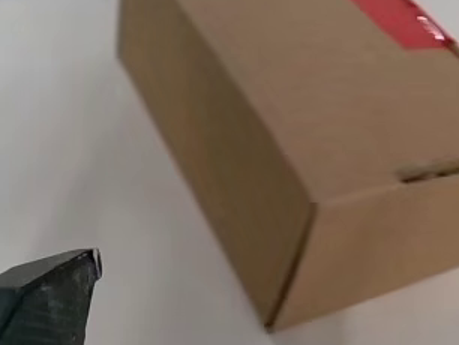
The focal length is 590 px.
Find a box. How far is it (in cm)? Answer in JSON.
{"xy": [353, 159], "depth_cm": 16.3}
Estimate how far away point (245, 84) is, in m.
0.17
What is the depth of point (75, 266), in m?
0.09
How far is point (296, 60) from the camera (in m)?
0.19
